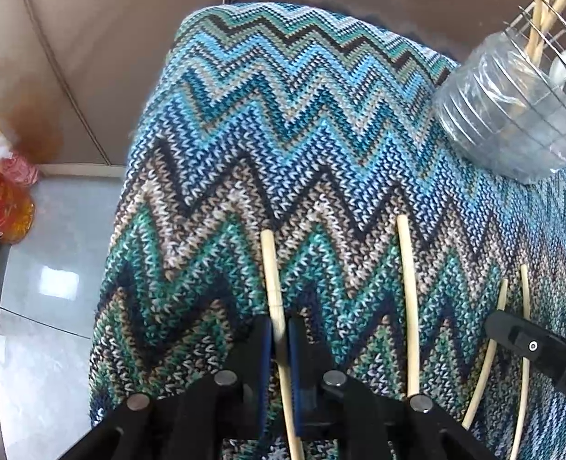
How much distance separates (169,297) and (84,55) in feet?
1.191

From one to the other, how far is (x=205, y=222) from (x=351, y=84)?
137 millimetres

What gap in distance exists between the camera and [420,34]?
0.220 metres

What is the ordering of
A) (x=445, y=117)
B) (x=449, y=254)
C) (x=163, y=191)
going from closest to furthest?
(x=163, y=191) < (x=449, y=254) < (x=445, y=117)

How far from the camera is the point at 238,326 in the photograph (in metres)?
0.111

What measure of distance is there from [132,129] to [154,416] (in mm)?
471

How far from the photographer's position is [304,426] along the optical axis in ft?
0.201

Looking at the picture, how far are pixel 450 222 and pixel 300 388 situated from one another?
0.133m

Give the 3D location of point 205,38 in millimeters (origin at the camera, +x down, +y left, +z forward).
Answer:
(-136, 54, 161)

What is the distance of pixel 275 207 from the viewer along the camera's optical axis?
13.0cm

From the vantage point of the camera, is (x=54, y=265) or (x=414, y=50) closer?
(x=414, y=50)

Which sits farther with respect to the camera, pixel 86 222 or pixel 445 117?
pixel 86 222

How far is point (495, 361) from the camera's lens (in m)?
0.128

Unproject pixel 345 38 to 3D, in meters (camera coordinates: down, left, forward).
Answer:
(-0.163, -0.052, 0.195)

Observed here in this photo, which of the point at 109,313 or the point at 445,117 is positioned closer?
the point at 109,313

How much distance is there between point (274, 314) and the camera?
114 millimetres

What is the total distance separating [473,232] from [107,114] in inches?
19.60

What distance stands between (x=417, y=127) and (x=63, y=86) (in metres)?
0.463

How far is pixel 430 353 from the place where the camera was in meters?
0.123

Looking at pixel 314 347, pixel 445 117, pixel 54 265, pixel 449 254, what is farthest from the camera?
pixel 54 265

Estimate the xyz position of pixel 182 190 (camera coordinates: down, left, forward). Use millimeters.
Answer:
(-18, 44, 119)

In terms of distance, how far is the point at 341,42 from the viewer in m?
0.191

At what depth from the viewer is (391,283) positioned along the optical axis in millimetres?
131
